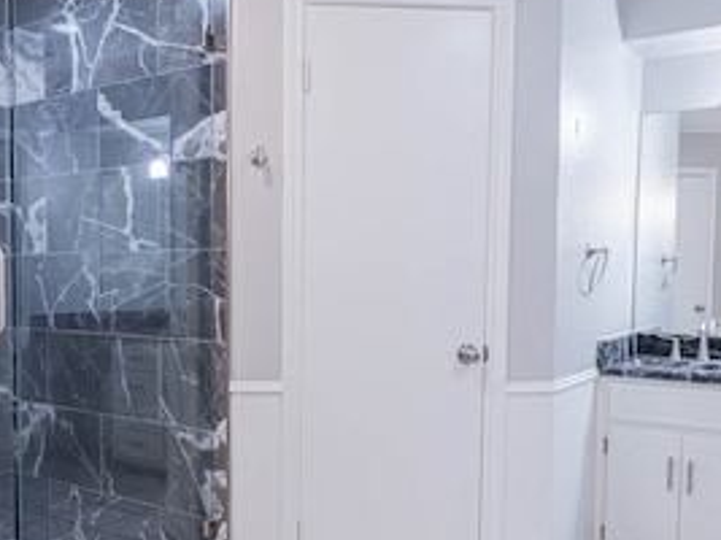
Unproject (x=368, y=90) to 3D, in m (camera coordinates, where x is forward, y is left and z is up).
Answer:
(2.70, -0.01, 0.60)

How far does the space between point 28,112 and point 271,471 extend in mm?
1810

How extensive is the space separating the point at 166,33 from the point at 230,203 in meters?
0.72

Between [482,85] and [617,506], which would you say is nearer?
[482,85]

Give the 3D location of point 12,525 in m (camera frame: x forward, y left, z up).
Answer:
(3.10, 1.51, -1.11)

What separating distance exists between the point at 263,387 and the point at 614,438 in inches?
61.1

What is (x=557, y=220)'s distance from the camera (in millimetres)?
2854

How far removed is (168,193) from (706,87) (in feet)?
7.88

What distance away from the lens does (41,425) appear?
307 centimetres

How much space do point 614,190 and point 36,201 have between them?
242 cm

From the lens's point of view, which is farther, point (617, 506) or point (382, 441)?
point (617, 506)

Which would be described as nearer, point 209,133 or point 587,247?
point 209,133

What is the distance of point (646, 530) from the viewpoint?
129 inches

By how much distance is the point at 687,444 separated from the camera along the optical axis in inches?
127

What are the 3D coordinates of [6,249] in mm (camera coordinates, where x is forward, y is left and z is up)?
(3087, 1500, 88)

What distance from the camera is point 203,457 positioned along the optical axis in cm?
265

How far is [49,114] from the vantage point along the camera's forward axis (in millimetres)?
3073

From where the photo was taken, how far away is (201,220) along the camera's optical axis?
2.69 meters

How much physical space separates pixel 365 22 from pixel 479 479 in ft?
5.28

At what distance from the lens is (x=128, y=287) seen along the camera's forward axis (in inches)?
115

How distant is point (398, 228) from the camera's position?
8.95 ft
